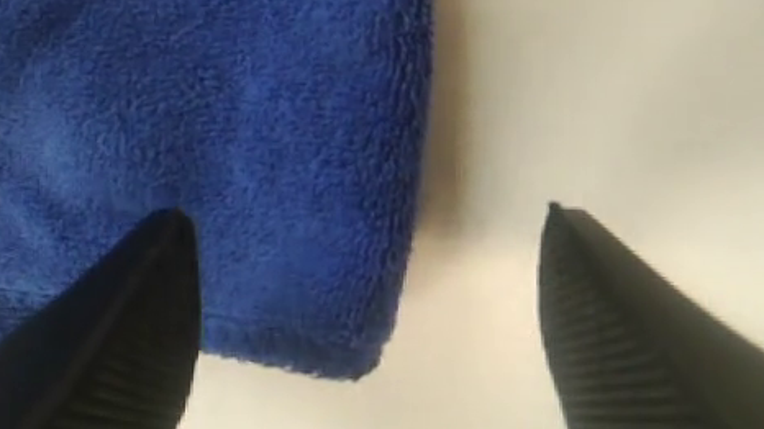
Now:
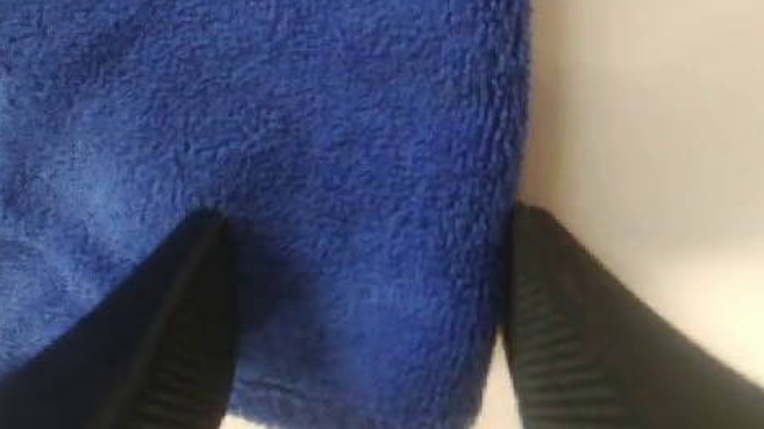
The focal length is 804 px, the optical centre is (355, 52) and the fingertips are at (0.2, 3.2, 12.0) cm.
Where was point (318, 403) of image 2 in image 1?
[250, 325]
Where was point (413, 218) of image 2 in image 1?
[333, 160]
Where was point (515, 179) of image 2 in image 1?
[421, 124]
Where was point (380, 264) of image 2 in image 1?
[304, 201]
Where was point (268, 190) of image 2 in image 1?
[204, 142]
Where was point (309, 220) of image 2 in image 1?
[240, 167]
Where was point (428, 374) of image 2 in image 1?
[345, 293]
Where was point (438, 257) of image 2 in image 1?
[354, 193]
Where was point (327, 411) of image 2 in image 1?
[257, 331]
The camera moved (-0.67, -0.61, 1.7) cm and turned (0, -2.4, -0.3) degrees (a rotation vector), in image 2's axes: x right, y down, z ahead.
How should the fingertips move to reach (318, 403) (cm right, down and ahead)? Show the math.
In image 1: (250, 325)
Lens distortion: small
Corrected for the turn = (250, 325) rotated by (0, 2.4, 0.3) degrees = (283, 323)
Shift in y = 323 - 403 = -80 px
Pixels from centre = 323 - 52 = 271 px
Depth = (focal length × move down - pixels from centre × move ahead) / shift = (804 × (-0.61) - 271 × 1.7) / (-80) = (-490.44 - 460.7) / (-80) = -951.14 / (-80) = 11.9 cm
Right of the camera = (x - centre x) × depth / focal length = (318 - 355) × 11.9 / 804 = -0.5 cm
Down from the camera = (y - centre y) × depth / focal length = (403 - 52) × 11.9 / 804 = 5.2 cm
Offset = (right, down, depth) - fingertips = (-0.5, 5.2, 11.9) - (0.2, 3.2, 12.0) = (-0.7, 2.0, -0.1) cm
Would the fingertips close on that exact spot? no
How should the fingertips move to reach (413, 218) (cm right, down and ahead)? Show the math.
In image 1: (333, 160)
Lens distortion: small
Corrected for the turn = (333, 160) rotated by (0, 2.4, 0.3) degrees = (366, 160)
Shift in y = 160 - 218 = -58 px
Pixels from centre = 160 - 52 = 108 px
Depth = (focal length × move down - pixels from centre × move ahead) / shift = (804 × (-0.61) - 108 × 1.7) / (-58) = (-490.44 - 183.6) / (-58) = -674.04 / (-58) = 11.6 cm
Right of the camera = (x - centre x) × depth / focal length = (413 - 355) × 11.6 / 804 = 0.8 cm
Down from the camera = (y - centre y) × depth / focal length = (218 - 52) × 11.6 / 804 = 2.4 cm
Offset = (right, down, depth) - fingertips = (0.8, 2.4, 11.6) - (0.2, 3.2, 12.0) = (0.6, -0.8, -0.4) cm
Would the fingertips close on that exact spot? yes
